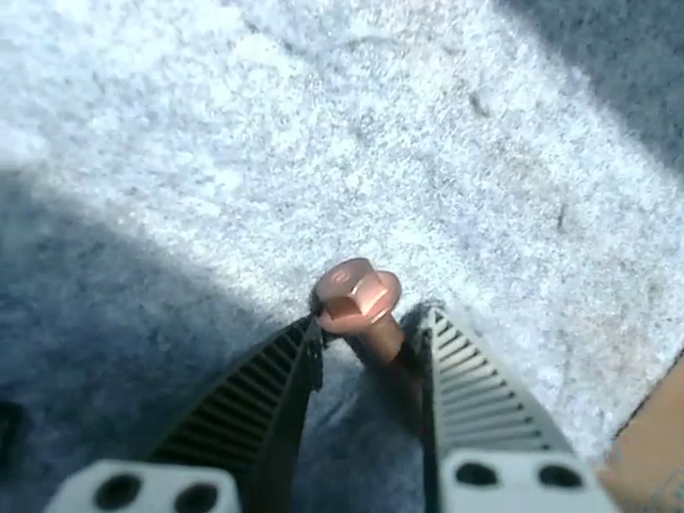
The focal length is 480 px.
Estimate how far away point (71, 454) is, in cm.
10.7
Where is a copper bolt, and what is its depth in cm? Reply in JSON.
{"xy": [357, 294], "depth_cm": 10.9}
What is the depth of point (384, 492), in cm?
13.7
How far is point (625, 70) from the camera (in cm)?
13.4
